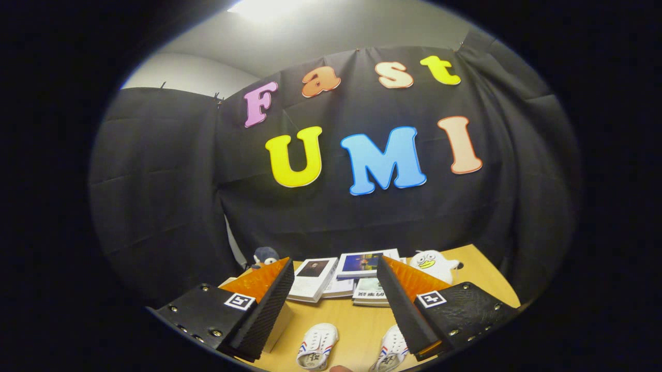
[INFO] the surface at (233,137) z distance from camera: 979 millimetres
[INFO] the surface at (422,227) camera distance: 708 millimetres
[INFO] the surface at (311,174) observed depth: 835 millimetres
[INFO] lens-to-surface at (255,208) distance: 964 millimetres
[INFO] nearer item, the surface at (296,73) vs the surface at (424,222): the surface at (424,222)
